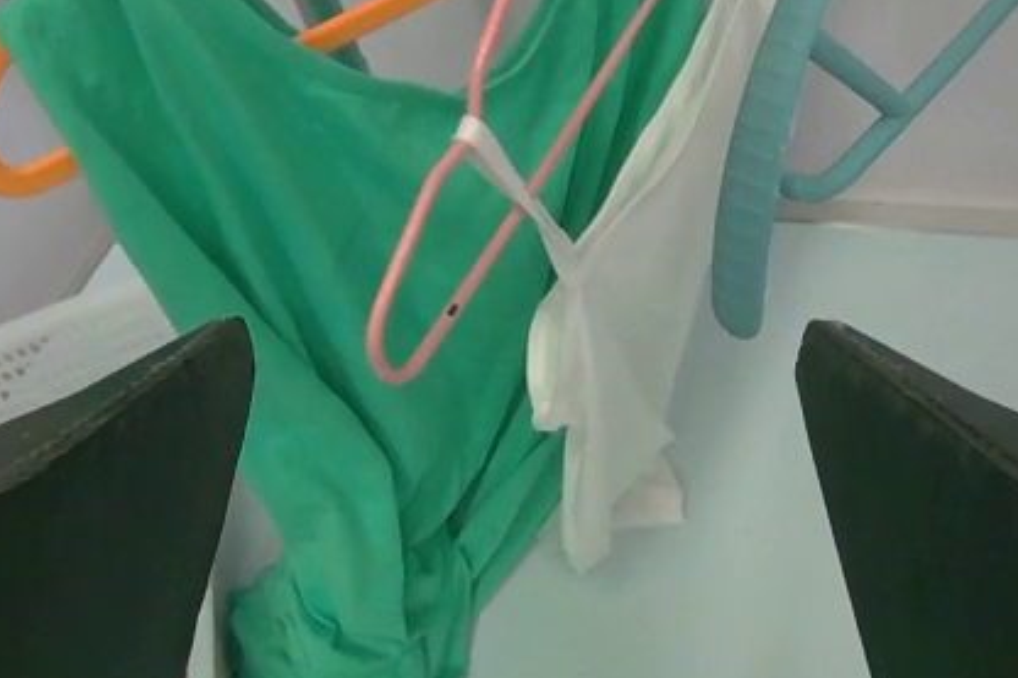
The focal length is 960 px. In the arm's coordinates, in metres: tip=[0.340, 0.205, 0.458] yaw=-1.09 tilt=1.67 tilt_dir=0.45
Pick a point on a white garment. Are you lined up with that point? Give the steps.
White garment: at (608, 329)
Where the gripper would land if it went straight down: below the image
Error right in the image ≈ -0.020 m
Error up in the image ≈ 0.163 m
Image right, in the arm's axes = (cos(yaw), sin(yaw)) = (cos(-1.09), sin(-1.09)) = (0.462, -0.887)
Image up, in the arm's axes = (-sin(yaw), cos(yaw)) = (0.887, 0.462)
Move = error right * image right + error up * image up = -0.020 * (0.462, -0.887) + 0.163 * (0.887, 0.462) = (0.135, 0.093) m
Target = tip + move = (0.340, 0.205) + (0.135, 0.093) = (0.475, 0.298) m
Length of the move = sqrt(0.135^2 + 0.093^2) = 0.164 m
Lined up (within 0.02 m)? 0.164 >= 0.02, so no
